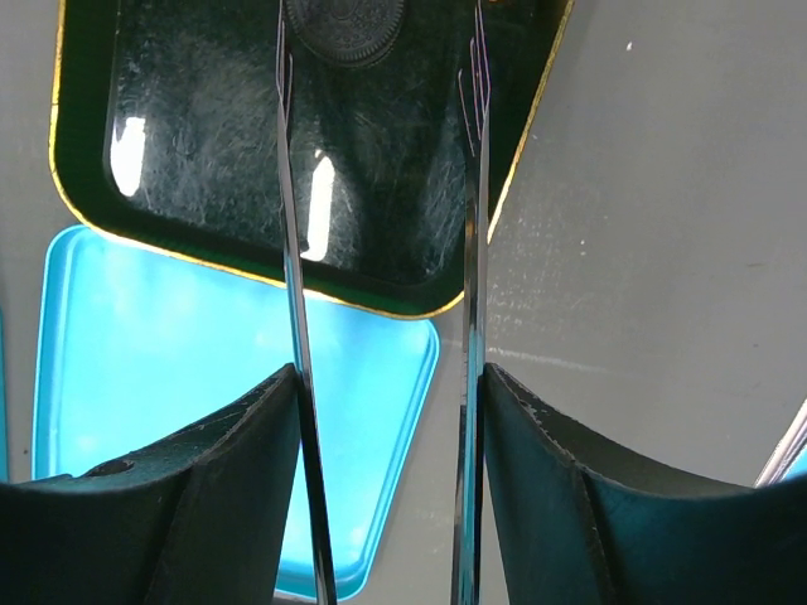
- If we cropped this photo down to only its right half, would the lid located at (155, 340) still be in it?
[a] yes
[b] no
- b
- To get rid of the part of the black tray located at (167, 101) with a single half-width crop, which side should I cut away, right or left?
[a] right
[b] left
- b
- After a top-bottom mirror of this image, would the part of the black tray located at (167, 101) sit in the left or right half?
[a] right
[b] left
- b
